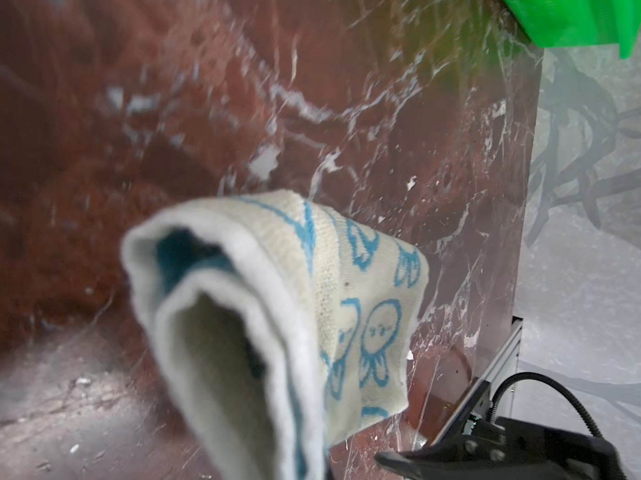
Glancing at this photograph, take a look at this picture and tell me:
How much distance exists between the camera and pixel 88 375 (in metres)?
0.109

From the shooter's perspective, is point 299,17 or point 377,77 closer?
point 299,17

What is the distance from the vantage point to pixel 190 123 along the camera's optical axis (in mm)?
128

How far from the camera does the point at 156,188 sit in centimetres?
12.1

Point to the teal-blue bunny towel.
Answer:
(264, 317)

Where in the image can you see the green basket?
[568, 9]

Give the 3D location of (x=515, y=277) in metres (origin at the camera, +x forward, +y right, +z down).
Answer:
(0.601, 0.347, 0.064)

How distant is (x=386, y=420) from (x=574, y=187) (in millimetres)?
539

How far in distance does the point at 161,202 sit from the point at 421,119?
8.97 inches

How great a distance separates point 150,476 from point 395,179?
9.38 inches

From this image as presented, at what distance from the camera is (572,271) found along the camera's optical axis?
2.042 ft

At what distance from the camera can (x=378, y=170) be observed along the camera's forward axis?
237 mm

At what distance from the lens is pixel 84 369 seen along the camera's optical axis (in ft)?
0.353

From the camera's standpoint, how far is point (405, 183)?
27.0 centimetres

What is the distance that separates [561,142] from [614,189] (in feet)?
0.347

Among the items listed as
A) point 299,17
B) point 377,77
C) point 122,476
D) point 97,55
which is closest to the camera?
point 97,55

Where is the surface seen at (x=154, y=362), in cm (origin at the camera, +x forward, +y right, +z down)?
(12.7, -7.4, 5.1)

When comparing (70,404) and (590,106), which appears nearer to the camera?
(70,404)

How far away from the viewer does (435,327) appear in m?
0.360
